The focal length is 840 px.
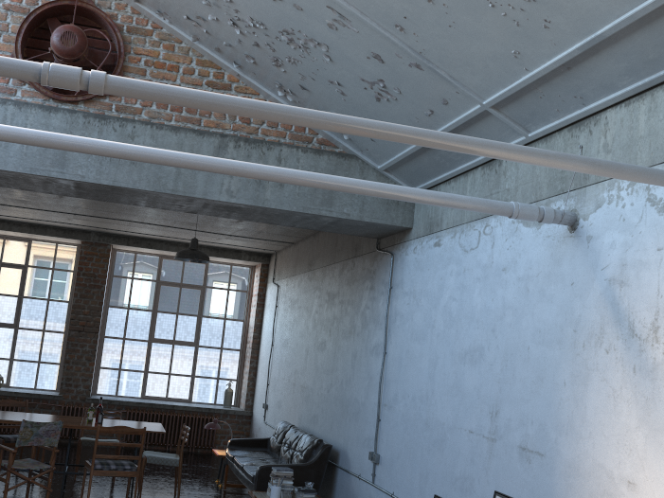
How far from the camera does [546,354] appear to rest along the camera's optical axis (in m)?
5.68

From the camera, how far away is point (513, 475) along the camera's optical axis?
591 cm

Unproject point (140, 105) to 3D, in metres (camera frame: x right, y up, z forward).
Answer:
(-1.86, 1.40, 8.13)

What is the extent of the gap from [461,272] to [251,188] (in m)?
2.28

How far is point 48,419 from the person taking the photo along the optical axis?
1065 centimetres

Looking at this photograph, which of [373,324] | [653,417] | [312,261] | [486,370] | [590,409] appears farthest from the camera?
[312,261]

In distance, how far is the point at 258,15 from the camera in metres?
6.89

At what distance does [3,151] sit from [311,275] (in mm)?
6014

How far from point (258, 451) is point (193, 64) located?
19.8 feet

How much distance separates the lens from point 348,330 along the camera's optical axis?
10.5 metres

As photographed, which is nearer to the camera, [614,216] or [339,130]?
[339,130]

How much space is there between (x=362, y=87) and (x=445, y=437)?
3.04 meters

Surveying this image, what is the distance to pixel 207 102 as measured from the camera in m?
3.65

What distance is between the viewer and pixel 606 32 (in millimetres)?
4608

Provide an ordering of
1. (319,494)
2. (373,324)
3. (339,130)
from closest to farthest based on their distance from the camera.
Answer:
(339,130) < (373,324) < (319,494)

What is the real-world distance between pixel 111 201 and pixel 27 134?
423 cm

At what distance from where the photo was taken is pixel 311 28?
21.6 ft

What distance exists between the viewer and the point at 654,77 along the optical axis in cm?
474

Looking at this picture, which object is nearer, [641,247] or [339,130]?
[339,130]

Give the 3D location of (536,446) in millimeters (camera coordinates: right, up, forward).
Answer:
(1366, -1318, 5655)

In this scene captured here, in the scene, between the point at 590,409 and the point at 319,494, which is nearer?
the point at 590,409

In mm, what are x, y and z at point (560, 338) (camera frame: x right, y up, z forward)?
(1495, -585, 5525)

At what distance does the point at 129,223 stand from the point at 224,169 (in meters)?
9.66
